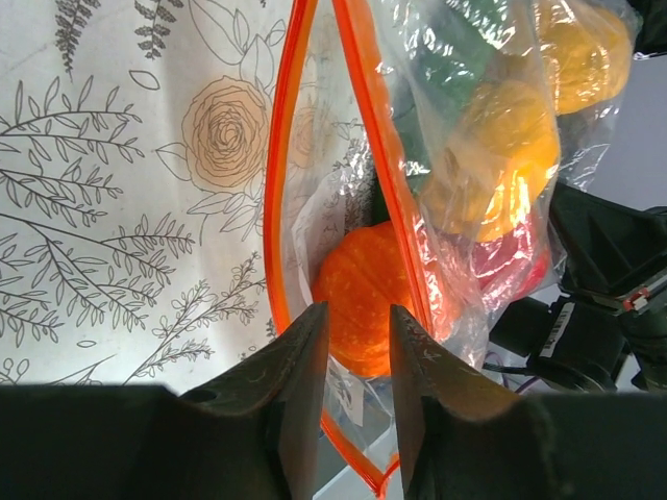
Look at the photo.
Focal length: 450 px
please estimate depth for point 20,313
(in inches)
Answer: 5.1
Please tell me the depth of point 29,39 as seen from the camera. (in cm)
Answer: 10.9
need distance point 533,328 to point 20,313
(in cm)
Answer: 42.6
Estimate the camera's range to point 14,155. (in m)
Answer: 0.115
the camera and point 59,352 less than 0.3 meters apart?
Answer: yes
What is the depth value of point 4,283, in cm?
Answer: 12.4
